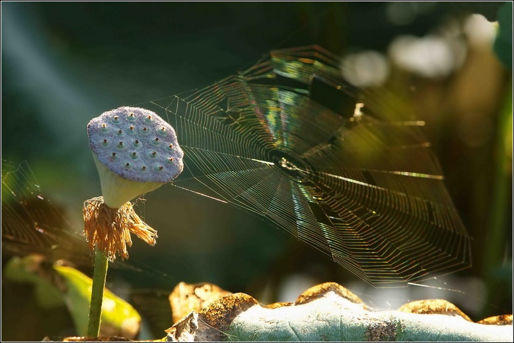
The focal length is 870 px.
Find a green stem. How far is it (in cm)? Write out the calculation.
Position in the image: (97, 293)
Opposite edges: (92, 336), (101, 251)
Span in pixels = √((101 - 92)² + (336 - 251)²) = 85 px
Physical span ≈ 6.3 cm
Depth = focal length · physical span / span in pixels = 870 · 6.3 / 85 = 64.5 cm
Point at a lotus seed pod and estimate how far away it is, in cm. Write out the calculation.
Position in the image: (133, 152)
Opposite edges: (124, 106), (141, 193)
Span in pixels = √((141 - 124)² + (193 - 106)²) = 89 px
Physical span ≈ 6.1 cm
Depth = focal length · physical span / span in pixels = 870 · 6.1 / 89 = 59.6 cm
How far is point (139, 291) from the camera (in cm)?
95.4
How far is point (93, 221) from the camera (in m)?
0.631
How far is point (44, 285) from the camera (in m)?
0.878
